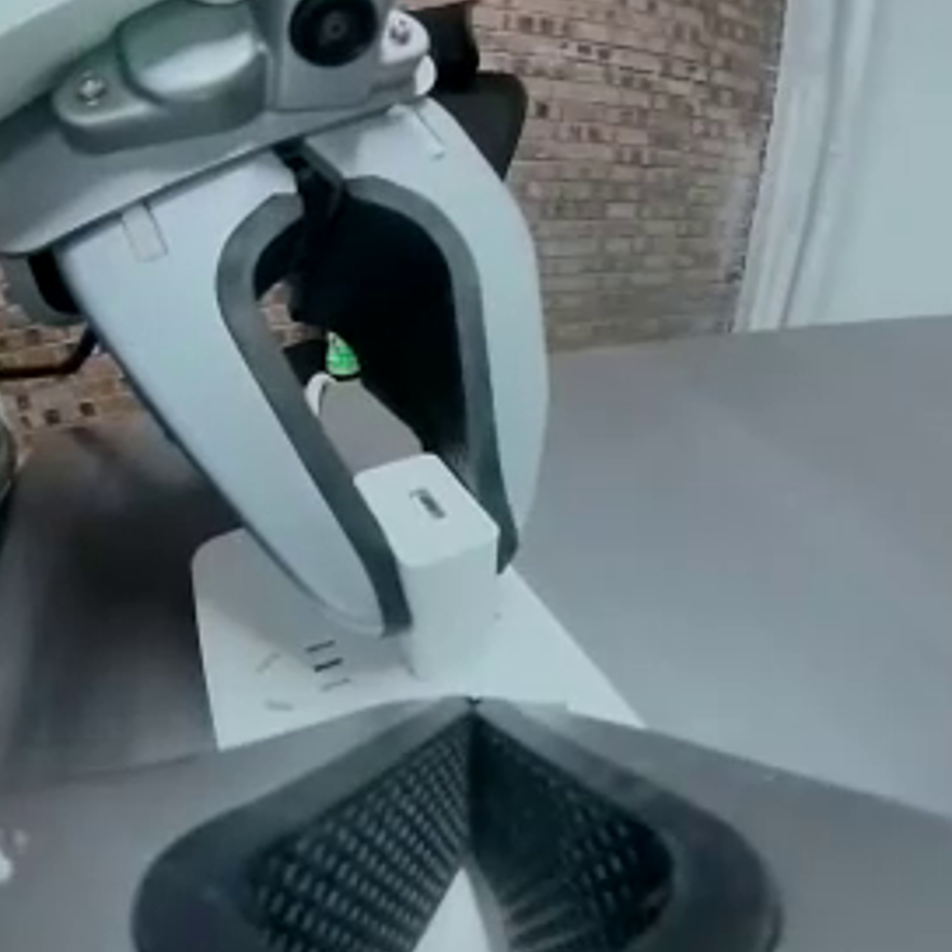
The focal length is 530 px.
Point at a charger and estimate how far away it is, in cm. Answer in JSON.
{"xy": [425, 516], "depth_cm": 11.4}
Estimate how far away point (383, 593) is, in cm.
10.7
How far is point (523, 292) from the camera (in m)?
0.131
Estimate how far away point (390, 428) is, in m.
0.260
